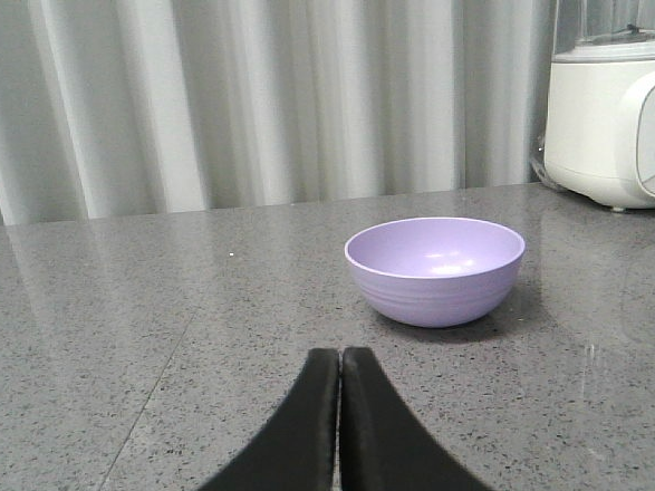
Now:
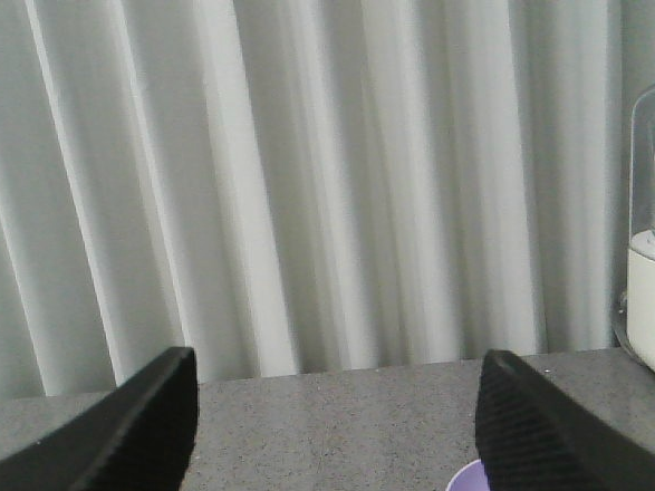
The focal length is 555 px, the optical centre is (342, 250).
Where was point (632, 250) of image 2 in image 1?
[554, 64]
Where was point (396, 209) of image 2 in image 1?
[316, 24]
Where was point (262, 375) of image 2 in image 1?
[168, 211]
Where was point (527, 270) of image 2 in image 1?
[450, 97]
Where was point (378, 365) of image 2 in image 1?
[294, 201]
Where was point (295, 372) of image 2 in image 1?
[204, 208]
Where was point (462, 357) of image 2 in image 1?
[381, 194]
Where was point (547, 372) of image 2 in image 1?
[463, 199]
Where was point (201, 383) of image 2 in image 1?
[99, 217]
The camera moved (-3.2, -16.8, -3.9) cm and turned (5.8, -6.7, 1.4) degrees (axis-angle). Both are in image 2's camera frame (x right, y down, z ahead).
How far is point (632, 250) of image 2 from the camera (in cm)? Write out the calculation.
In image 1: (554, 64)
Lens distortion: small
Corrected for the turn = (554, 64) rotated by (-5.8, 6.7, -1.4) degrees = (620, 111)
Disparity in y = 111 − 250 = -139 px
Pixels from centre = 111 − 250 = -139 px
Depth = (focal length × move down − pixels from centre × move ahead) ÷ disparity = (555 × (-16.8) − (-139) × (-3.9)) ÷ (-139) = (-9324 − 542.1) ÷ (-139) = -9866.1 ÷ (-139) = 71.0 cm
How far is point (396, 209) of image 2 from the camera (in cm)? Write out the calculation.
In image 1: (316, 24)
Lens distortion: small
Corrected for the turn = (316, 24) rotated by (-5.8, 6.7, -1.4) degrees = (376, 87)
Disparity in y = 87 − 209 = -122 px
Pixels from centre = 87 − 250 = -163 px
Depth = (focal length × move down − pixels from centre × move ahead) ÷ disparity = (555 × (-16.8) − (-163) × (-3.9)) ÷ (-122) = (-9324 − 635.7) ÷ (-122) = -9959.7 ÷ (-122) = 81.6 cm
